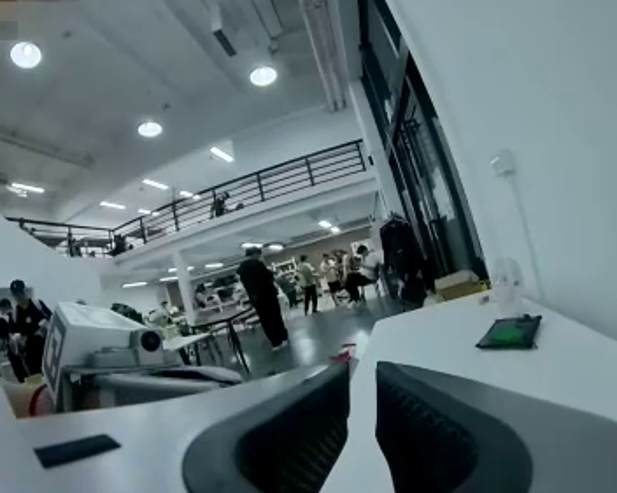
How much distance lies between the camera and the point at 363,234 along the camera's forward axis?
538.0 cm

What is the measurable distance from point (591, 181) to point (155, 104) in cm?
648.3

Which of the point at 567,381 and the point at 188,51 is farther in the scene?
the point at 188,51

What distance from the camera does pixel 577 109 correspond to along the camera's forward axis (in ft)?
1.175

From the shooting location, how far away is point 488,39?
571mm

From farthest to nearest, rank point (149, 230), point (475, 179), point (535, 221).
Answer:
point (149, 230) > point (475, 179) > point (535, 221)

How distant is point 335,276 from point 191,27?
5091mm

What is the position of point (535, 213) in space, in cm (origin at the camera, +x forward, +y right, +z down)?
(64.4, 70.9, -10.1)

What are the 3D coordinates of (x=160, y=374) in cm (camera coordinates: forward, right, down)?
(18.6, -11.5, 9.7)

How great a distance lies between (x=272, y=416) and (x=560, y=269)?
35.71 inches

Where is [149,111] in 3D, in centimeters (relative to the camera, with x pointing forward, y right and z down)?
(494.1, -341.9, -274.9)

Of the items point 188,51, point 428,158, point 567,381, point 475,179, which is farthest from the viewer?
point 188,51

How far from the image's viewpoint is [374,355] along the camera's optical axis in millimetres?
783

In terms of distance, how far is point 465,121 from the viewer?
36.70 inches

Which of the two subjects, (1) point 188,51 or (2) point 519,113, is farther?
(1) point 188,51

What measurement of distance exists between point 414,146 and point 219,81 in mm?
4202

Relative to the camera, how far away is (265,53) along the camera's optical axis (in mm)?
4250

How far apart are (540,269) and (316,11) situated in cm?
446.7

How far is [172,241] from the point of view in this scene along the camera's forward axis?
18.420ft

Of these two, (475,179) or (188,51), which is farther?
(188,51)

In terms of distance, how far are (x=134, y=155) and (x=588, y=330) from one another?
7237mm

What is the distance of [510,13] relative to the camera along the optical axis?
0.424 metres

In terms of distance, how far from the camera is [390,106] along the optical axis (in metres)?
3.027
